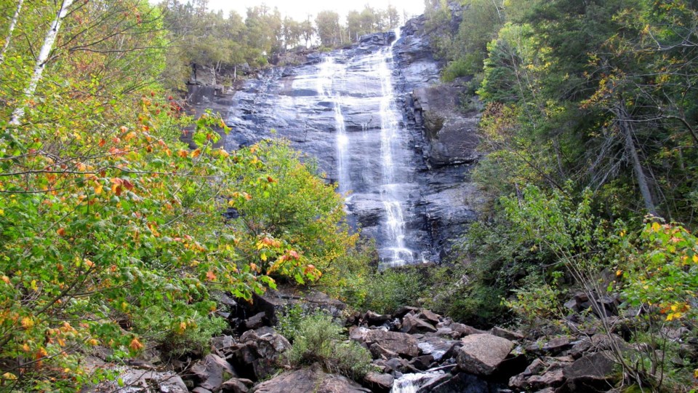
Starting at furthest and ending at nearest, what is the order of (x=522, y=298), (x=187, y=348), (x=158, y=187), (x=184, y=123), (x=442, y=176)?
1. (x=442, y=176)
2. (x=184, y=123)
3. (x=187, y=348)
4. (x=522, y=298)
5. (x=158, y=187)

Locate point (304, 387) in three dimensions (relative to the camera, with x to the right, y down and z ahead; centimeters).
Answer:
(-77, 329, 764)

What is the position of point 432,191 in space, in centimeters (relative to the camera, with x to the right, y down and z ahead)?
(526, -30, 2798)

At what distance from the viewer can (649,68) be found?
39.6 feet

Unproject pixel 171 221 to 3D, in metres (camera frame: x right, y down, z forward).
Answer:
(-1.79, 0.25, 4.49)

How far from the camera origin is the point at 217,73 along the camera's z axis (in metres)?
42.2

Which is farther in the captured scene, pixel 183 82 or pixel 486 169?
pixel 183 82

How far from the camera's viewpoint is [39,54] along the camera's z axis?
7.10 meters

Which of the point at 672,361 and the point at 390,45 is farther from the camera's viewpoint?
the point at 390,45

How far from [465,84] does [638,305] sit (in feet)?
97.6

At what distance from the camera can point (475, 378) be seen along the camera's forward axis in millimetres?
8469

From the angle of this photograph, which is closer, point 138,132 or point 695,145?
point 138,132

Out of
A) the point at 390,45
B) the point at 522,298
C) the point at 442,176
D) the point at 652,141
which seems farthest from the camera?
the point at 390,45

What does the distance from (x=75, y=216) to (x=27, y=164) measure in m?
0.75

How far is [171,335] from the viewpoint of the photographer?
945 cm

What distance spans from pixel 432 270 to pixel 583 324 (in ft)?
41.7

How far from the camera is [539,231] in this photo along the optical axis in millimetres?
7832

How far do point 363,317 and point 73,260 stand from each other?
11837 millimetres

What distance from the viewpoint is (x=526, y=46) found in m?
22.5

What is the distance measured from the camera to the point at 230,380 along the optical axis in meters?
8.51

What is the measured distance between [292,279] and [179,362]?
601 cm

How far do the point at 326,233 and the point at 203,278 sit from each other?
11.6 m

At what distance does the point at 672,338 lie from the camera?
6.59 meters
